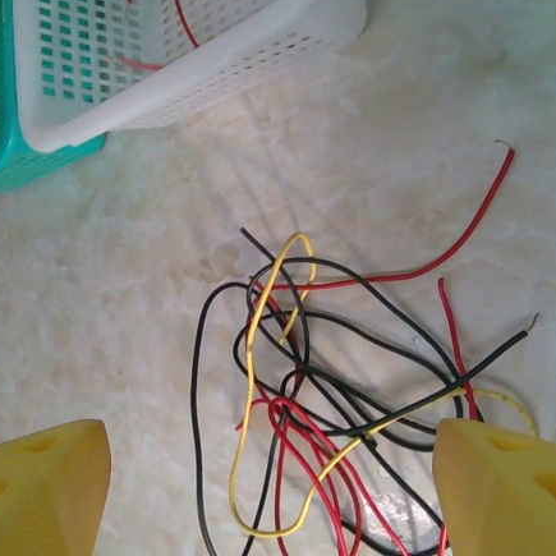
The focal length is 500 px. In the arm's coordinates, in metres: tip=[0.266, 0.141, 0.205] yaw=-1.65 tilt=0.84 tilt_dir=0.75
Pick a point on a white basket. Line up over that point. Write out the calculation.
White basket: pixel (298, 5)
Where the gripper would land: (525, 350)
Error right in the image: about -0.056 m
Error up in the image: about 0.147 m
Image right, in the arm's axes = (cos(yaw), sin(yaw)) = (cos(-1.65), sin(-1.65)) = (-0.079, -0.997)
Image up, in the arm's axes = (-sin(yaw), cos(yaw)) = (0.997, -0.079)
Move = error right * image right + error up * image up = -0.056 * (-0.079, -0.997) + 0.147 * (0.997, -0.079) = (0.151, 0.044) m
Target = tip + move = (0.266, 0.141) + (0.151, 0.044) = (0.417, 0.185) m
Length of the move = sqrt(0.151^2 + 0.044^2) = 0.157 m
Lined up before the move (within 0.02 m)? 0.157 >= 0.02, so no
